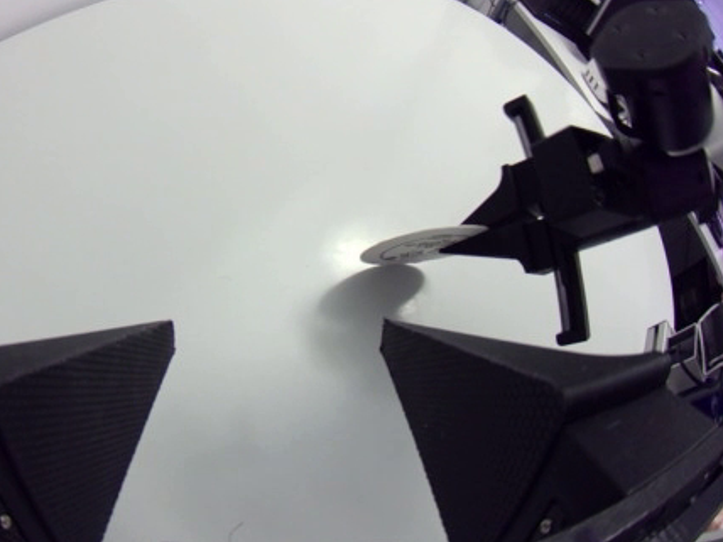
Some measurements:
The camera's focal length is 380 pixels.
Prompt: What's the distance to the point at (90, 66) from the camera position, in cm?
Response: 28.2 cm

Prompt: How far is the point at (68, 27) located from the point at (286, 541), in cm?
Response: 56.6 cm

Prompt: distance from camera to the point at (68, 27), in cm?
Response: 28.9 cm

